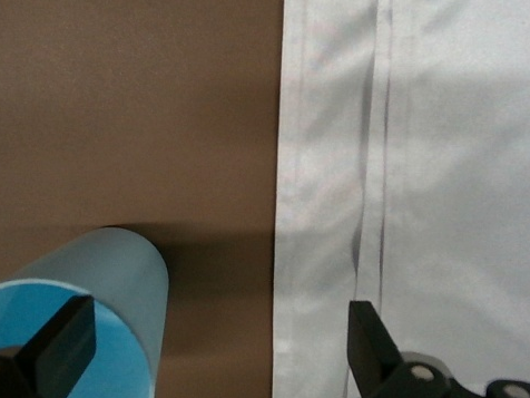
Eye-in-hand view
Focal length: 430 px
Q: With a reach of 210 millimeters from the fingertips, would the gripper be able to touch the cloth located at (440, 135) without moving the arm? (yes/no)
A: yes
Q: To get the light-blue plastic tumbler located at (110, 263) to the horizontal middle of the wrist-camera image, which way does it need to be moved sideways?
A: right
Q: In screen terms, is the cloth located at (440, 135) up or down from the light-blue plastic tumbler located at (110, 263)?
A: up
